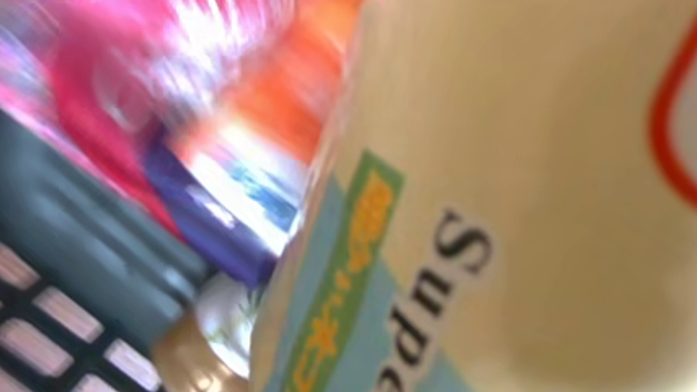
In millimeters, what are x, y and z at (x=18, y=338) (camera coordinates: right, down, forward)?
(-126, 55, 209)

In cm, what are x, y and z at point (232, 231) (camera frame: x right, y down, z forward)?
(-3.9, 1.2, 18.4)

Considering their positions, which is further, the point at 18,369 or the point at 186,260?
the point at 186,260

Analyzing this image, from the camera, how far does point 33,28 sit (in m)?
0.16

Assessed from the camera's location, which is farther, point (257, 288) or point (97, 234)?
point (97, 234)

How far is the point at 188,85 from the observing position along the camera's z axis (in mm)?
163

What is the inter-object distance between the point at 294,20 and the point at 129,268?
0.16m

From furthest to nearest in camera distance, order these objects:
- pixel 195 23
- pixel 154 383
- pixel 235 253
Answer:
pixel 154 383 → pixel 235 253 → pixel 195 23

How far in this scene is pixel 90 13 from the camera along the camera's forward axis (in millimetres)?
160

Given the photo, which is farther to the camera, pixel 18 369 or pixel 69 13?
pixel 18 369

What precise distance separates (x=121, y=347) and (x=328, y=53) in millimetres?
167

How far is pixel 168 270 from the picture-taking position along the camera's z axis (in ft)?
0.84

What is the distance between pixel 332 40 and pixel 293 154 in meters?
0.04

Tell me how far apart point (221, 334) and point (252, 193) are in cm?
6.3

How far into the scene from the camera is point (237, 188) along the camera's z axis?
0.18 metres

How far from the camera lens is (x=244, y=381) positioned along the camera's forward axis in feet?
0.68

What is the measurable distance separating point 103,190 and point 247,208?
10.3 centimetres

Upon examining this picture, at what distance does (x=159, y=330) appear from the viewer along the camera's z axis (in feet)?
0.85

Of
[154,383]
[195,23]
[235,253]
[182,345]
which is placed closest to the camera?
[195,23]

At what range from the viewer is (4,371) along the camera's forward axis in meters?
0.20

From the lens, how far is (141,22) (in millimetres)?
159

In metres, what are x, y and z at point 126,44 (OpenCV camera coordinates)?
(-0.066, -0.045, 0.161)

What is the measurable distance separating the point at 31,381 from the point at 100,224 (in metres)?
0.07
